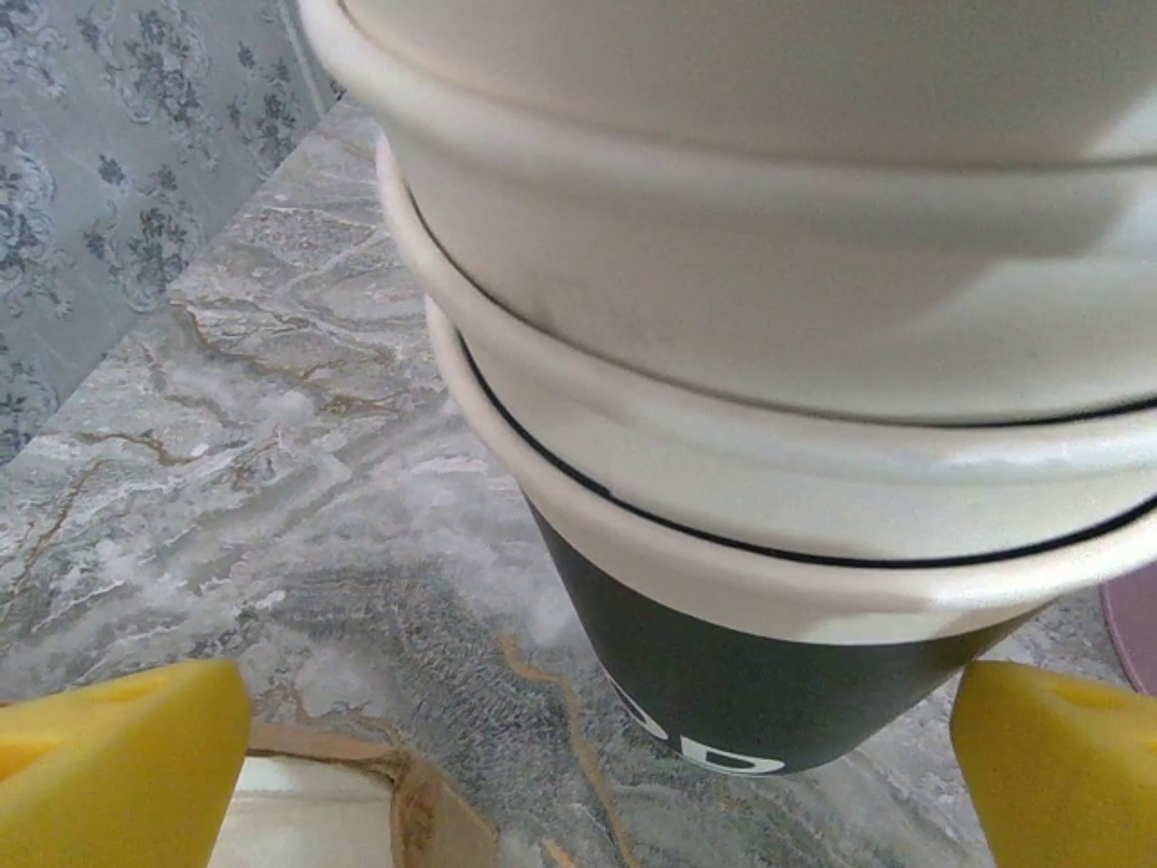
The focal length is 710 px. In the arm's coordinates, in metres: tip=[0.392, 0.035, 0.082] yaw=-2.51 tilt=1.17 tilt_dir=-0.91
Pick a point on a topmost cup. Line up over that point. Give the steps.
Topmost cup: at (930, 82)
Going straight down, the gripper lands at: (597, 702)
Gap right in the image ≈ 0.022 m
Gap up in the image ≈ 0.003 m
Image right, in the arm's axes = (cos(yaw), sin(yaw)) = (cos(-2.51), sin(-2.51)) = (-0.807, -0.590)
Image up, in the arm's axes = (-sin(yaw), cos(yaw)) = (0.590, -0.807)
Move = gap right × image right + gap up × image up = 0.022 × (-0.807, -0.590) + 0.003 × (0.590, -0.807) = (-0.016, -0.015) m
New position = tip + move = (0.392, 0.035) + (-0.016, -0.015) = (0.376, 0.020) m
Length of the move = √((-0.016)² + (-0.015)²) = 0.022 m
Already lined up (within 0.02 m)? 0.022 ≥ 0.02, so no
